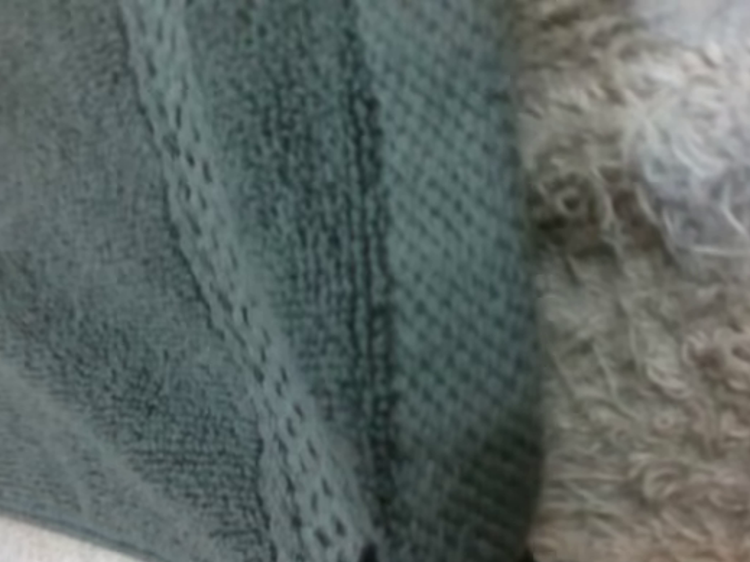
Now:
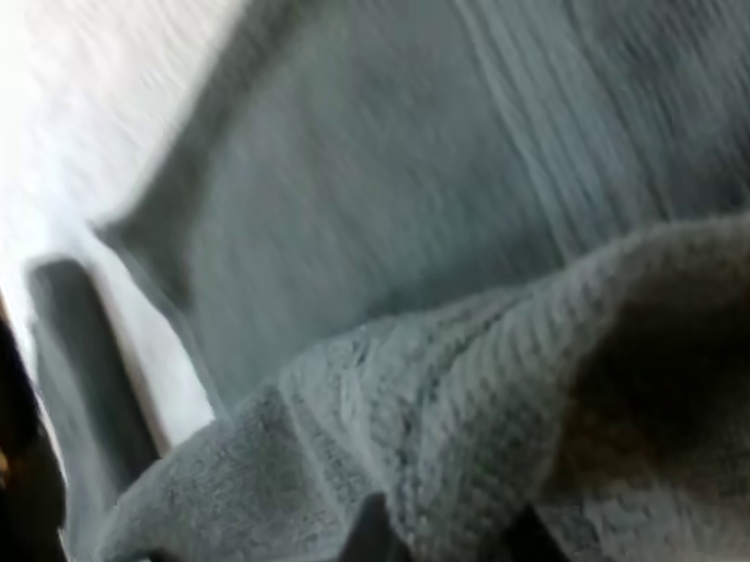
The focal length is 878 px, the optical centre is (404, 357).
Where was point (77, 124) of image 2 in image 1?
out of view
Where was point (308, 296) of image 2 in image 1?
out of view
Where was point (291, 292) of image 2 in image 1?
out of view
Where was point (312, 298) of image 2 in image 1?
out of view
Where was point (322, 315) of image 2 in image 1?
out of view
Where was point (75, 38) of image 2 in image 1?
out of view
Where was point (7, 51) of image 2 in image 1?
out of view
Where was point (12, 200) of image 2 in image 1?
out of view
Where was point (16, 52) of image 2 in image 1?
out of view
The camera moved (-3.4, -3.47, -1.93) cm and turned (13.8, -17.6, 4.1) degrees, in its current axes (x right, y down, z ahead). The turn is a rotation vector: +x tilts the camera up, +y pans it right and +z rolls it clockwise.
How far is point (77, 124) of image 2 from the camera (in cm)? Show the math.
Match in image 1: out of view, so can't triangulate
Estimated depth ≈ 39.1 cm
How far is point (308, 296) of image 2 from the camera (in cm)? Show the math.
Match in image 1: out of view, so can't triangulate
Estimated depth ≈ 28.3 cm
